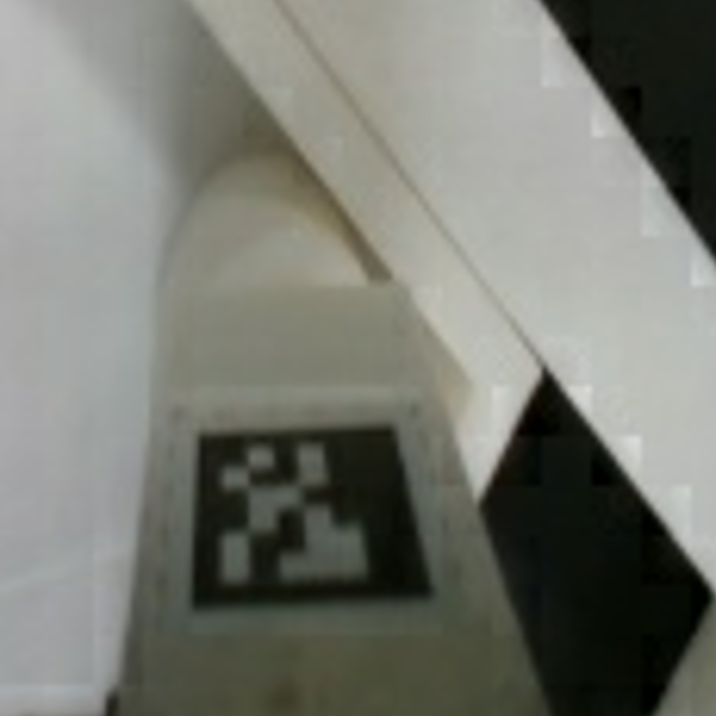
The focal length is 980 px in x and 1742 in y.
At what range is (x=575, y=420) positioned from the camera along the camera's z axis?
17.6cm

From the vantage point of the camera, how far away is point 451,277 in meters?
0.134

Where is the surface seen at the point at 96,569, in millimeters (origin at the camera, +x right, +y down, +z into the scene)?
(-42, 19, 158)

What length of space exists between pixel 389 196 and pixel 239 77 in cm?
3.1

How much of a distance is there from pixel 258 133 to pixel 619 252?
0.174 feet

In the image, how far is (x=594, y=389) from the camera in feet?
0.466

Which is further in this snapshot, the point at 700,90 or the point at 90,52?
the point at 700,90

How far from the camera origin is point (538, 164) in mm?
134

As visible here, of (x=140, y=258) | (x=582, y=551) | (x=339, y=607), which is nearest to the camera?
(x=339, y=607)

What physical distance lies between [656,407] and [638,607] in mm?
46

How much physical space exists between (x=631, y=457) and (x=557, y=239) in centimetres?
2.3

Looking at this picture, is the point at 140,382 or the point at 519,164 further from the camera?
the point at 140,382

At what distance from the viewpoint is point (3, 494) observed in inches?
5.98

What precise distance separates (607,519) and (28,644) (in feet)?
0.329

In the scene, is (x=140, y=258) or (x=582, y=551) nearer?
(x=140, y=258)

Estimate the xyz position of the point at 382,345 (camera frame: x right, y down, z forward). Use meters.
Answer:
(0.002, -0.001, 0.099)

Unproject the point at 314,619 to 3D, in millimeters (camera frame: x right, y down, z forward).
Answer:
(-3, 11, 74)

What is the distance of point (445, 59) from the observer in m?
0.128

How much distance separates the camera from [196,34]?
146 millimetres

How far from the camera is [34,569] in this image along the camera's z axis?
0.509 feet

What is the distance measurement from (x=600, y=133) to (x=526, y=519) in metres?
0.053

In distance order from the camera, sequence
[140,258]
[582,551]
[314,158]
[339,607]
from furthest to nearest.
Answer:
[582,551], [140,258], [314,158], [339,607]

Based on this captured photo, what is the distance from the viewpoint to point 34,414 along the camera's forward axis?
15.1cm
